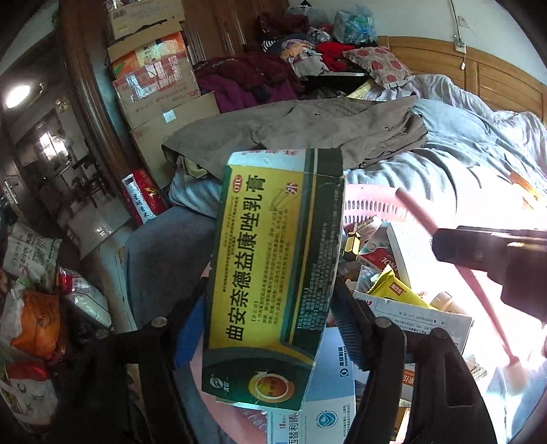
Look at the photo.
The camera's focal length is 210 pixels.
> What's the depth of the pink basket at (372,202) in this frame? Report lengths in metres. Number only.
0.296
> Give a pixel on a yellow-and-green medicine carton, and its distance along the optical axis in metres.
(272,274), 0.089 m
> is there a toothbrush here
no
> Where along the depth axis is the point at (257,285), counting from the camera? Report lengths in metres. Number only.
0.089
